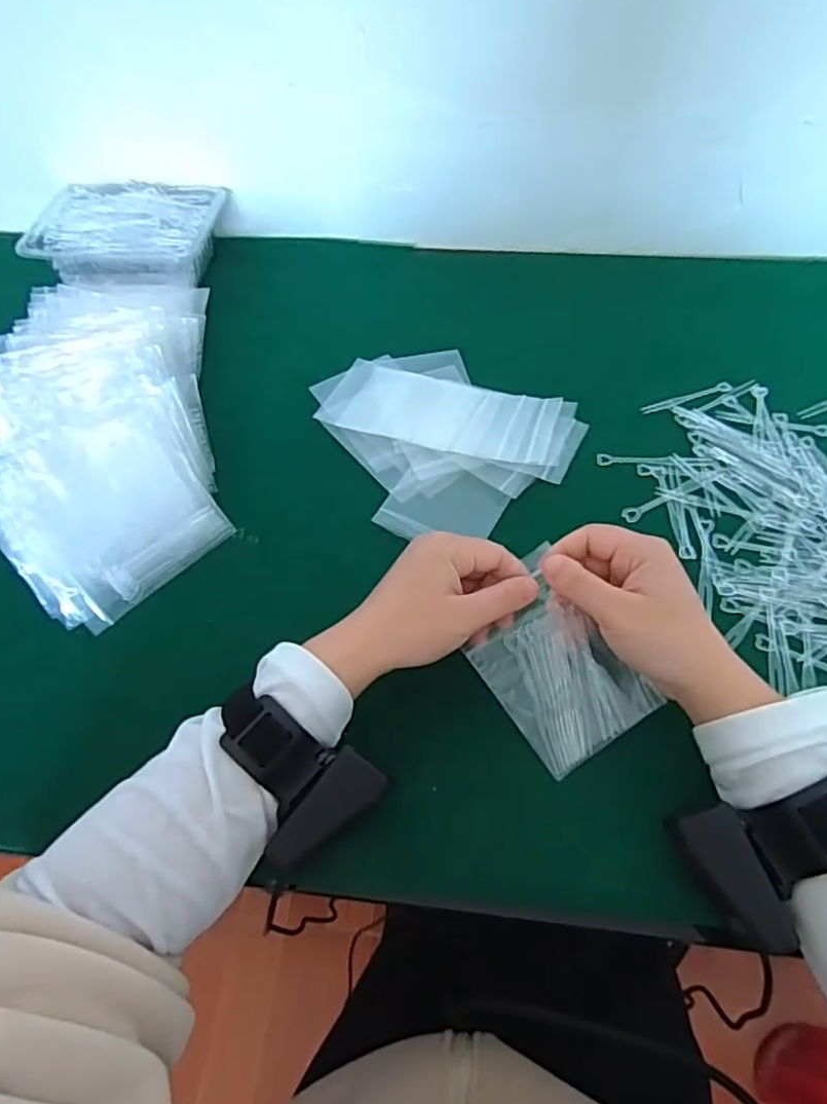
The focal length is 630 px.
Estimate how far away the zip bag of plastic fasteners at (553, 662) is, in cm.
37.8
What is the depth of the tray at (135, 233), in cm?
62.6
